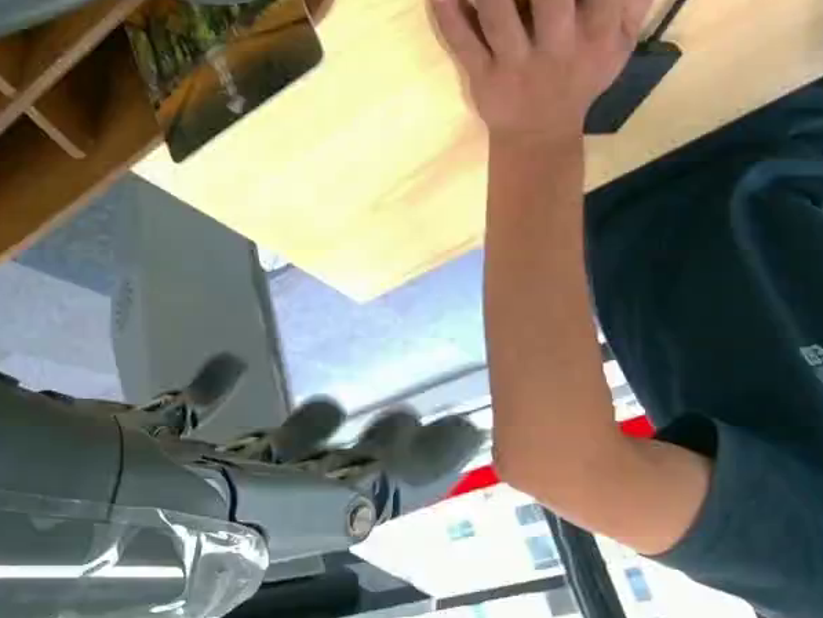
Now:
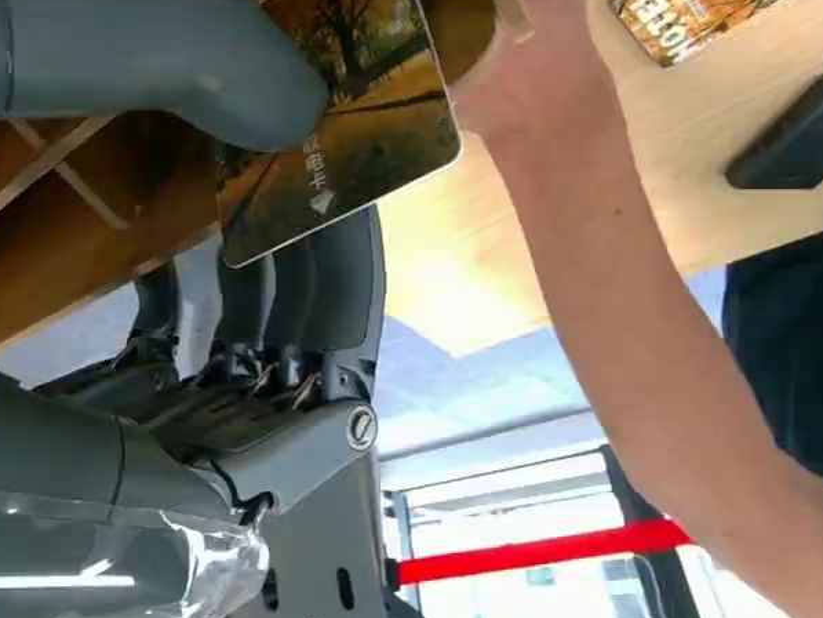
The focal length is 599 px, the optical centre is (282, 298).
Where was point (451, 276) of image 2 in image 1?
[349, 226]
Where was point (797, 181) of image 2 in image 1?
[607, 126]
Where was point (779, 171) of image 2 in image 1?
[600, 119]
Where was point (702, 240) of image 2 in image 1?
hidden
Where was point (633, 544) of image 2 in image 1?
hidden
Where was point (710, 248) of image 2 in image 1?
hidden
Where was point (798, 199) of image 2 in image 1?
[612, 140]
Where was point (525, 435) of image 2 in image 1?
[437, 394]
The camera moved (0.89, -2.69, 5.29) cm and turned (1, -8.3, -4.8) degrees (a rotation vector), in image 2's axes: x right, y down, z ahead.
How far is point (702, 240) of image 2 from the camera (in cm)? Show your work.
In image 1: hidden, so can't triangulate
Depth ≈ 41.2 cm
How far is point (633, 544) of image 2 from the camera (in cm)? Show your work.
In image 1: hidden, so can't triangulate
Depth ≈ 96.1 cm
